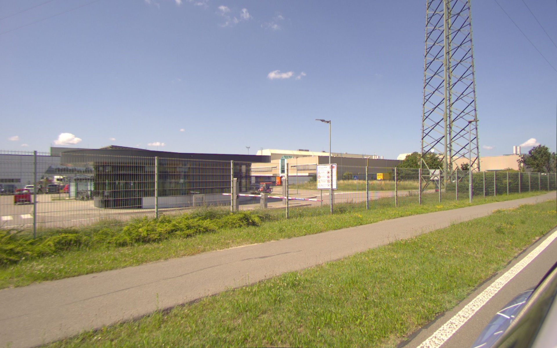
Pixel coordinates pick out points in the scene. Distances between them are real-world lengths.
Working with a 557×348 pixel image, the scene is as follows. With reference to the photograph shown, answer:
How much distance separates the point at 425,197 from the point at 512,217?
10.6m

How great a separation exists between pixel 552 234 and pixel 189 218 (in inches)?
368

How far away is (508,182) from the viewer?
26559mm

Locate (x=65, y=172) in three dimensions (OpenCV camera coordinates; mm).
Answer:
(-4565, 33, 6293)

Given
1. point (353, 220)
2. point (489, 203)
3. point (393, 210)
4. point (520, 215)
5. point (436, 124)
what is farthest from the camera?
point (436, 124)

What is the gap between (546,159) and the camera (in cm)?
3432

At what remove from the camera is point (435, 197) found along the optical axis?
19452 mm

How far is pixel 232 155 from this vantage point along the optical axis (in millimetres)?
27855

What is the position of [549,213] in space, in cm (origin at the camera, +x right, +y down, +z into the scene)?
(1061, 159, 1111)

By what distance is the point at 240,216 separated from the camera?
8.77m

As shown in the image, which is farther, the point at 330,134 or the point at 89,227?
the point at 330,134

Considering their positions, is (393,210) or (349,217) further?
(393,210)

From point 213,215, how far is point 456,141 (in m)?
31.9

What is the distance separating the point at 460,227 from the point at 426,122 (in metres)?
26.2

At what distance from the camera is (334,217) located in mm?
9998

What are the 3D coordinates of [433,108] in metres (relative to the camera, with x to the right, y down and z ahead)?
(16.46, -6.15, 29.83)

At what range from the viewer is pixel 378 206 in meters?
14.5

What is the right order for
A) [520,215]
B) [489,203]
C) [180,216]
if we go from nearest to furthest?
1. [180,216]
2. [520,215]
3. [489,203]

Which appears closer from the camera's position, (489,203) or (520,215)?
(520,215)

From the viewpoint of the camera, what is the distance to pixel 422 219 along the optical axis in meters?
10.4

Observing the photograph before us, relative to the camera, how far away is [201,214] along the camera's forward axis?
8.72 metres

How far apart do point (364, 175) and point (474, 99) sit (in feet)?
75.9

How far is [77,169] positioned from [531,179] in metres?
36.1
